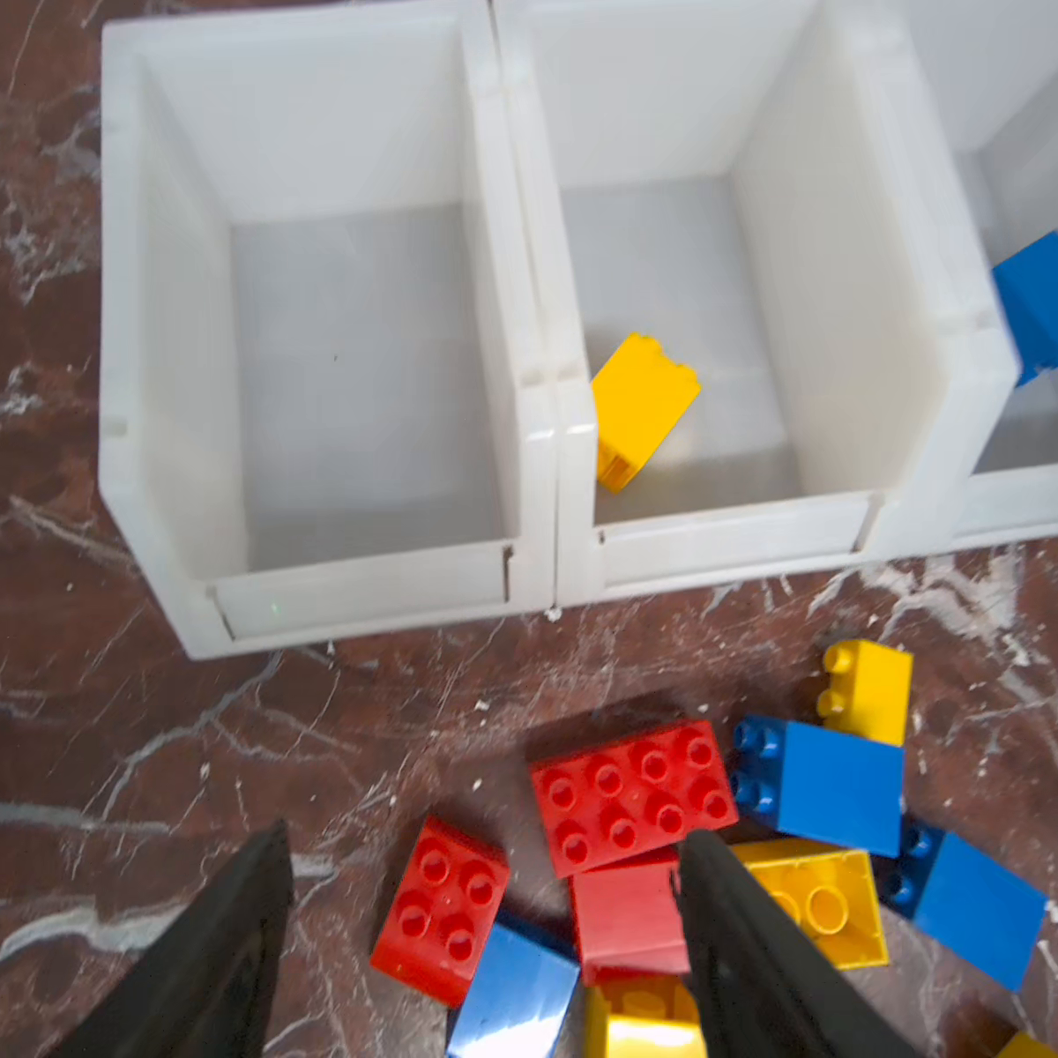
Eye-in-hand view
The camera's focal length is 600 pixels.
(1) Explaining to a person looking back at the camera: is the yellow lego at pixel (647, 387) on their left or right relative to the red lego at pixel (453, 883)?
Solution: left
(2) To guide a person at the camera from the red lego at pixel (453, 883) to the blue lego at pixel (817, 784), do I say go right or left?
Solution: right
(3) Cropping in from just one edge, from which edge, top or bottom, would the red lego at pixel (453, 883) survive longer than the yellow lego at pixel (647, 387)?
Solution: top
